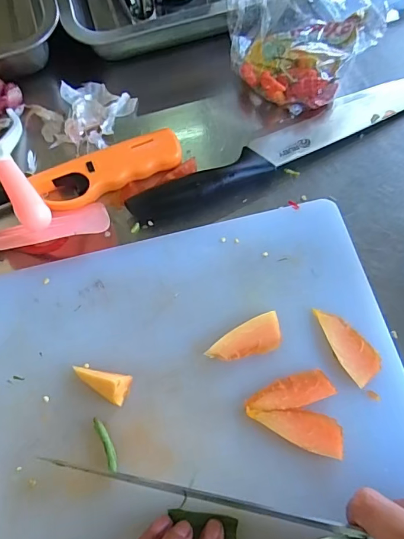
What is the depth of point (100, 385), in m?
0.28
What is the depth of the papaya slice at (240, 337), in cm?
29.2
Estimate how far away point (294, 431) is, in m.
0.27
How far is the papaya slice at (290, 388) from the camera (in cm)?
27.8
